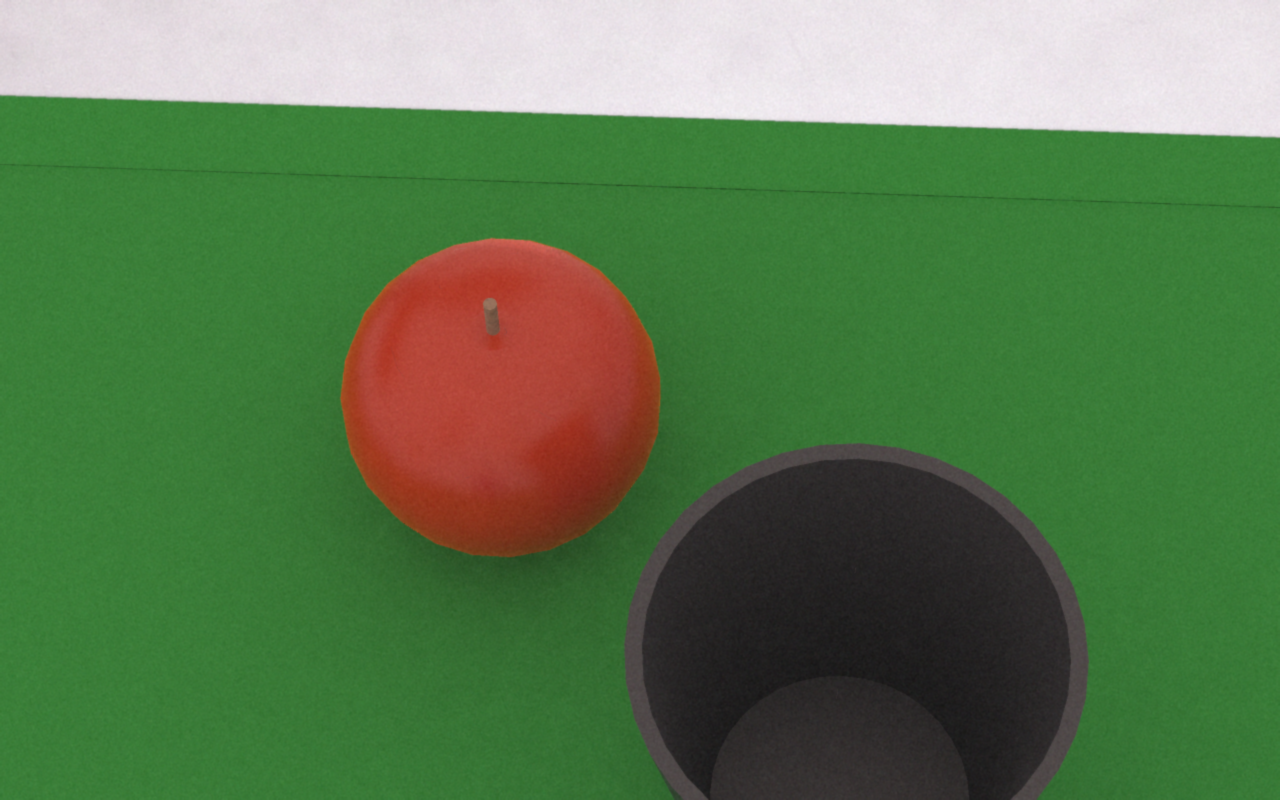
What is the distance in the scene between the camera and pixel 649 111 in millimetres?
2085

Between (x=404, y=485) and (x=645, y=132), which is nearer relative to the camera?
(x=404, y=485)

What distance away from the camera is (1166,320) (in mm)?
672

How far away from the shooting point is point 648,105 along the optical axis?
2087 mm

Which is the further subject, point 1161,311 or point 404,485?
point 1161,311

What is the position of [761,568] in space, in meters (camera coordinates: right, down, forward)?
(0.022, 0.031, 0.596)

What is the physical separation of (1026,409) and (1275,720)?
8.1 cm

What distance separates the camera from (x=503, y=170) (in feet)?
2.26

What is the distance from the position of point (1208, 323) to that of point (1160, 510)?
0.04 metres

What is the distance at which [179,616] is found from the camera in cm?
64.7

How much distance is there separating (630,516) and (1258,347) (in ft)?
0.44

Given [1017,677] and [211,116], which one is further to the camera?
[211,116]

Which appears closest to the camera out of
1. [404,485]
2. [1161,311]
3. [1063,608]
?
[1063,608]

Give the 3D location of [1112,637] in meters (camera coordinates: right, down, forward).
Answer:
(0.092, 0.046, 0.641)

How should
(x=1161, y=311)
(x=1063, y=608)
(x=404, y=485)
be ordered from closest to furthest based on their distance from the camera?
(x=1063, y=608), (x=404, y=485), (x=1161, y=311)

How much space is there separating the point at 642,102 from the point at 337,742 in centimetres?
147.7

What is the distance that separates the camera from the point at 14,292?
67.9 centimetres

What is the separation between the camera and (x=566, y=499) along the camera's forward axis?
0.61 m

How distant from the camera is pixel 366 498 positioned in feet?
2.16

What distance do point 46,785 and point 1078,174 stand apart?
0.805 ft

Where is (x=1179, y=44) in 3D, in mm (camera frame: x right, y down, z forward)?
(345, -227, 2100)

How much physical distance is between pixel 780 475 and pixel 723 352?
99 mm

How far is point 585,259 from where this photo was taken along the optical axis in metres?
0.68
